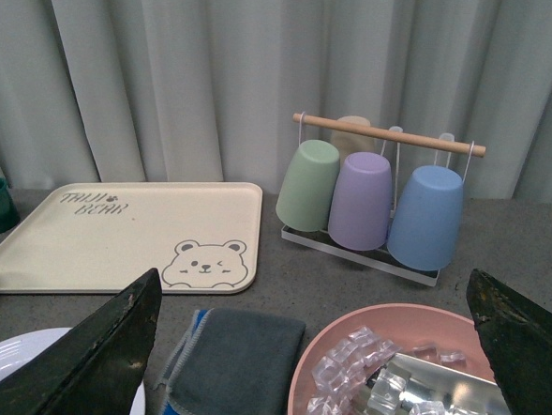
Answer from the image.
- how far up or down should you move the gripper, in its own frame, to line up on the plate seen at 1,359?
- 26.9 cm down
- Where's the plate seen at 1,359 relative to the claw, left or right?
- Left
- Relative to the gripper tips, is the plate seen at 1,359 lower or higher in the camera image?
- Lower
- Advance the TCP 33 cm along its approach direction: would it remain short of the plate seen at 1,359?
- Nope
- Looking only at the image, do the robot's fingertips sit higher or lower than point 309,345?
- Higher
